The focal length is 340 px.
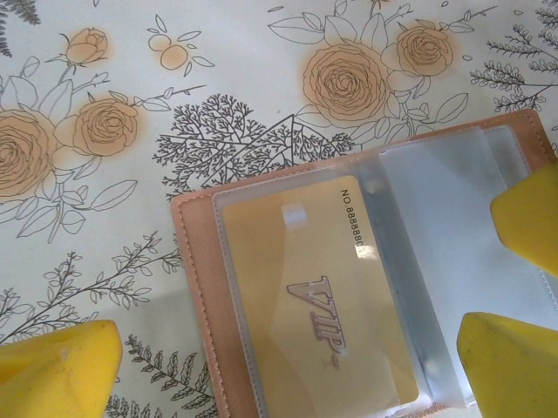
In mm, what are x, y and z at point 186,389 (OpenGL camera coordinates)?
(-36, -67, -125)

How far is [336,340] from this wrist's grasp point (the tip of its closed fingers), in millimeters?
36

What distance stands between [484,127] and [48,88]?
0.631 feet

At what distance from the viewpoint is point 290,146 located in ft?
0.477

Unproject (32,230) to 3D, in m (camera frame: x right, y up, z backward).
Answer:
(-0.100, -0.008, -0.134)

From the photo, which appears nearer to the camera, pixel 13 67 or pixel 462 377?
pixel 462 377

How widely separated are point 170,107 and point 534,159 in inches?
6.29

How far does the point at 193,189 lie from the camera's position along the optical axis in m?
0.140

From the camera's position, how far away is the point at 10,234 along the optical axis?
134 millimetres

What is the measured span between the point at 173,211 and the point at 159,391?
6.8 centimetres

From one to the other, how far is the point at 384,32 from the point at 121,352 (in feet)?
0.549

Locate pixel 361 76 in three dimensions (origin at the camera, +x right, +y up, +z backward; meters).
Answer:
(0.036, 0.060, -0.153)

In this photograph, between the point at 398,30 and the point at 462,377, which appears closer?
the point at 462,377

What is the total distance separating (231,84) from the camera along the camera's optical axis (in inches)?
5.89

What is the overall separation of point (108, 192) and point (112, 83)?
50mm

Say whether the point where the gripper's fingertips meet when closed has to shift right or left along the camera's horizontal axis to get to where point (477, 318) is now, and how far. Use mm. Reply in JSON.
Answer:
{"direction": "right", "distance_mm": 48}

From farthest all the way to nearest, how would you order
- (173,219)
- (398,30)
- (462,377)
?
(398,30), (173,219), (462,377)

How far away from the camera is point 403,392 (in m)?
0.119

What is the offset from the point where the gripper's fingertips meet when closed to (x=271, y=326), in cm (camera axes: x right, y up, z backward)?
(-0.6, -0.8, -3.1)

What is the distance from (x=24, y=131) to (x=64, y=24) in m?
0.053

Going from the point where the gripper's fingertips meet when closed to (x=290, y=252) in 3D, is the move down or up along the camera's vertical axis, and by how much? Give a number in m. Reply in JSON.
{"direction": "up", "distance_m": 0.018}

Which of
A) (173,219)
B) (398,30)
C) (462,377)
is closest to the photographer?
(462,377)

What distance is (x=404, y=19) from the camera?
6.29 inches

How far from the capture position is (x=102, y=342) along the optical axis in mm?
87

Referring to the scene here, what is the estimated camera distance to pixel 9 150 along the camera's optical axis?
14.0 centimetres

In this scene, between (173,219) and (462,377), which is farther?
(173,219)

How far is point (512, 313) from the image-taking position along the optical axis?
4.80 inches
